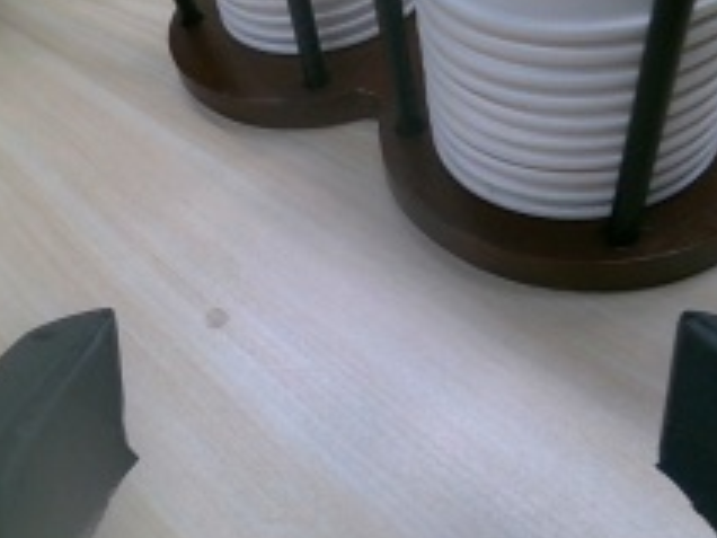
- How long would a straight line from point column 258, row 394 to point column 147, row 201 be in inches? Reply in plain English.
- Best guess: 3.2 in.
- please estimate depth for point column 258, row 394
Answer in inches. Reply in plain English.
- It's roughly 6.8 in from the lens.
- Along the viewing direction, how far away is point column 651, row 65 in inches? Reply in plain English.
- Roughly 5.3 in.
